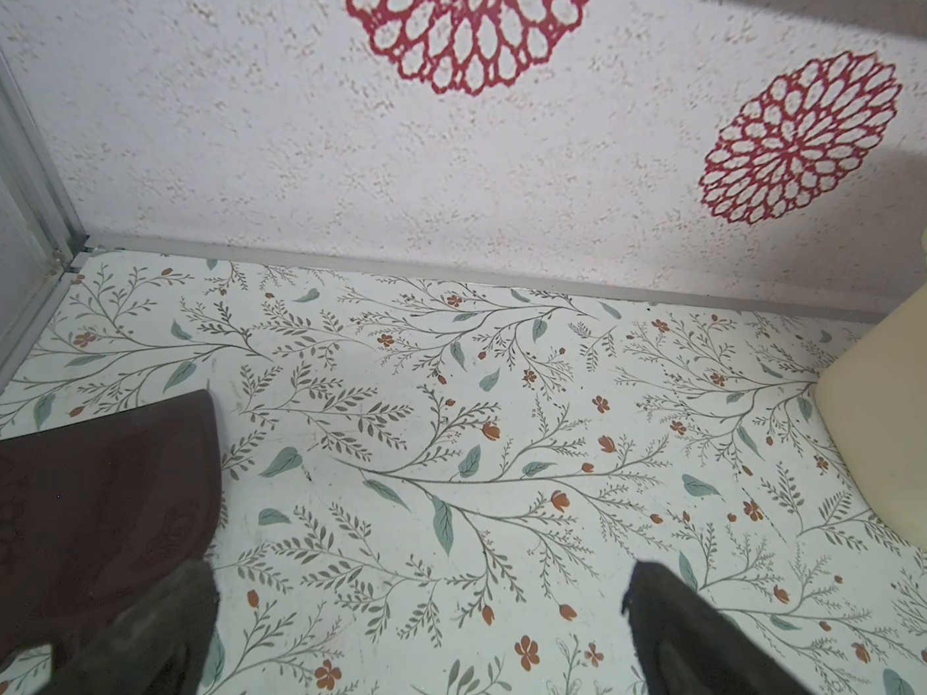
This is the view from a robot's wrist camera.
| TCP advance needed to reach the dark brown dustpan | 15.5 cm. |
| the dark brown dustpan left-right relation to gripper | Left. |
